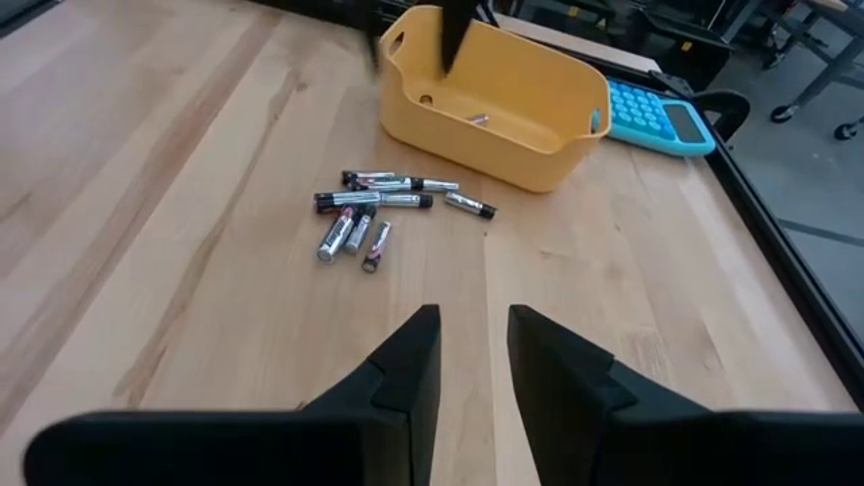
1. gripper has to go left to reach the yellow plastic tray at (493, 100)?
no
